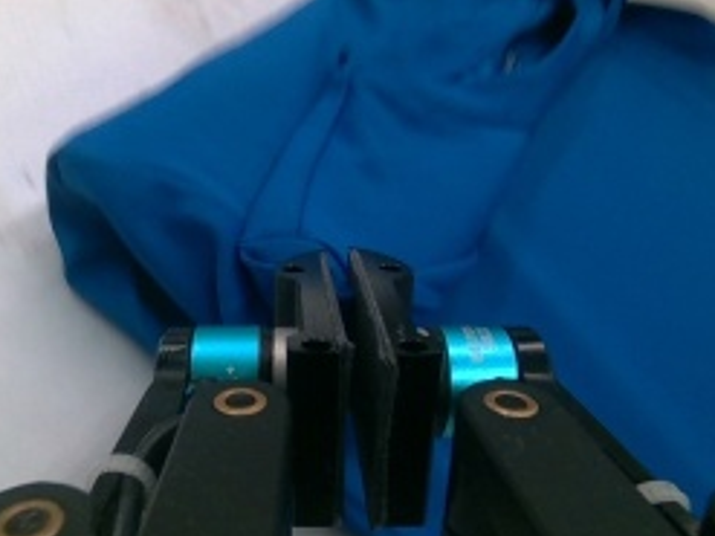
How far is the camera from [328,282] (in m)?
0.10

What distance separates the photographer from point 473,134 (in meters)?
0.21

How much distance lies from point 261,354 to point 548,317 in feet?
0.36

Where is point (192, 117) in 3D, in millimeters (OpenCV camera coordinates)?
(-44, -40, 165)

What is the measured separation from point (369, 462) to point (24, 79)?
151mm

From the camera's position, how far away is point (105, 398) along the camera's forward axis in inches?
4.70

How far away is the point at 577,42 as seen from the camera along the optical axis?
275mm

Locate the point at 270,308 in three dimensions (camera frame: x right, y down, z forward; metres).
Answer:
(-0.018, 0.008, 0.129)

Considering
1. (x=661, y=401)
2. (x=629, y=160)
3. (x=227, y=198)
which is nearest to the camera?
(x=227, y=198)

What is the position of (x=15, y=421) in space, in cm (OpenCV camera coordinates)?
(-6.5, 2.9, 11.0)

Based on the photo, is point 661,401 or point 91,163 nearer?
point 91,163

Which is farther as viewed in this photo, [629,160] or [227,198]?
[629,160]

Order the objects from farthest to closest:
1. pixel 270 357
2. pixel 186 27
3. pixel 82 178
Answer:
1. pixel 186 27
2. pixel 82 178
3. pixel 270 357

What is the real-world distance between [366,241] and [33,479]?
93 mm

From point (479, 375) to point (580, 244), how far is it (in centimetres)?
12.6

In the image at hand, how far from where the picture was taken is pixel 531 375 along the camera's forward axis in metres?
0.09

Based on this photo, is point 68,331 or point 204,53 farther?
point 204,53

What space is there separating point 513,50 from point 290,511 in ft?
0.78

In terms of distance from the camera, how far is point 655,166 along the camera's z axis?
9.82 inches

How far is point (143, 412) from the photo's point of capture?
0.08 metres

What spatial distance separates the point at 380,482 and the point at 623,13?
30.1 centimetres

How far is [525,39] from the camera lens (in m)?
0.27

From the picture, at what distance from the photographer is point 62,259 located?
0.13m
